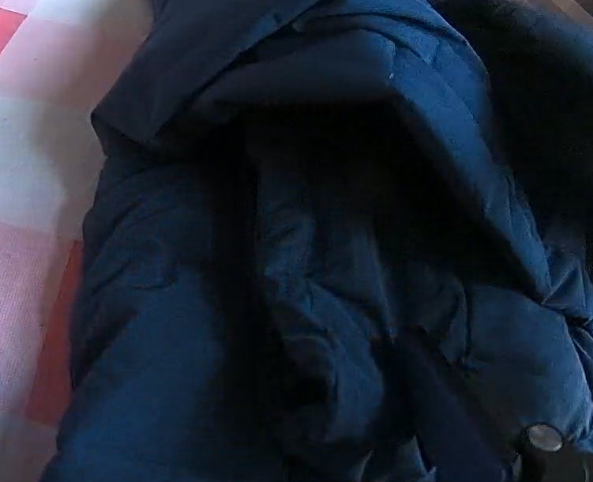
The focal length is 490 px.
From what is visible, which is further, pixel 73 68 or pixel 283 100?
pixel 73 68

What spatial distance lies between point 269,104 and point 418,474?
0.317 ft

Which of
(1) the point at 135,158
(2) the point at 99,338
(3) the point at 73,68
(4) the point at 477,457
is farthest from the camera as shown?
(3) the point at 73,68

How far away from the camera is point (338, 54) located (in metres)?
0.12

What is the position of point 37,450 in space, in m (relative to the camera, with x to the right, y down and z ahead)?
(-0.059, 0.052, 0.098)

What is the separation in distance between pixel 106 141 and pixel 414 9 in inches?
4.03

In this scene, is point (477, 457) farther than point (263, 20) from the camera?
No

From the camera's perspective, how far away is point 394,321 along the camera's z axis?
114mm

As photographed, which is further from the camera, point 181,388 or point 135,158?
point 135,158

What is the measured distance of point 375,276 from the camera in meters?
0.11

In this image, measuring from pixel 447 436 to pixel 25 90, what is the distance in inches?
6.93

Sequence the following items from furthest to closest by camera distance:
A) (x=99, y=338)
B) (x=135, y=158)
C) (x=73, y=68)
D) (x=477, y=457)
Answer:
1. (x=73, y=68)
2. (x=135, y=158)
3. (x=99, y=338)
4. (x=477, y=457)

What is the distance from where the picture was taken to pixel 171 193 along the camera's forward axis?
0.12 m

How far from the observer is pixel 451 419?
90mm

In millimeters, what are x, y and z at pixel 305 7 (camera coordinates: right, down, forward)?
(5, -62, 121)

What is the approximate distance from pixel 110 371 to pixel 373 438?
0.06 meters

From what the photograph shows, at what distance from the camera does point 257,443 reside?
0.10m

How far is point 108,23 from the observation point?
0.638ft

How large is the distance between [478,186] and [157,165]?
0.285 ft

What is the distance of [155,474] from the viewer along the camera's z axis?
86 millimetres

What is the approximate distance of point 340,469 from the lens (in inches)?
3.82

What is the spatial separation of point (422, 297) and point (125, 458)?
0.254 ft

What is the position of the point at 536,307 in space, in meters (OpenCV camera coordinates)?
(0.068, 0.019, 0.124)
